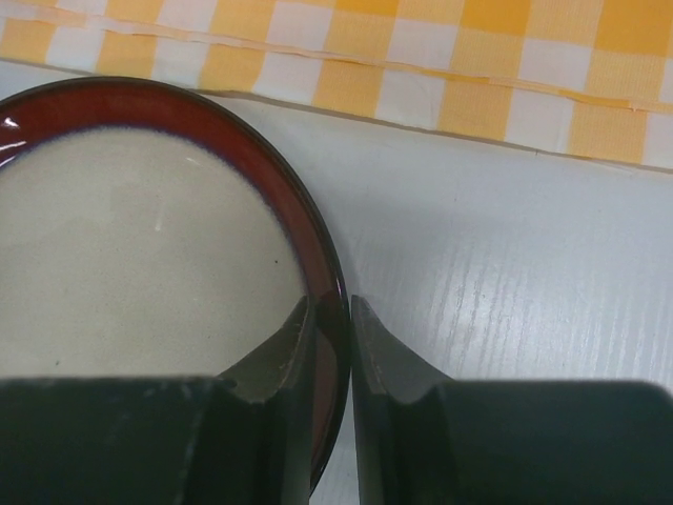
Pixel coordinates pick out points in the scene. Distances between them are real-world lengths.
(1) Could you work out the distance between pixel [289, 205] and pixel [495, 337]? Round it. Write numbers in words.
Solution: nine centimetres
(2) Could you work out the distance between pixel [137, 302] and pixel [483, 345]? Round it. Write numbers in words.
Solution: fourteen centimetres
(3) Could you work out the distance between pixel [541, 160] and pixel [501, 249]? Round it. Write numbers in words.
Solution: four centimetres
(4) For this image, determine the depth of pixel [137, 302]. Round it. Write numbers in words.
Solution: seventeen centimetres
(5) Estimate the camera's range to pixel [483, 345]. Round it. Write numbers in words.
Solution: fifteen centimetres
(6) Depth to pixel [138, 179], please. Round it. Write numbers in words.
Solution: seventeen centimetres
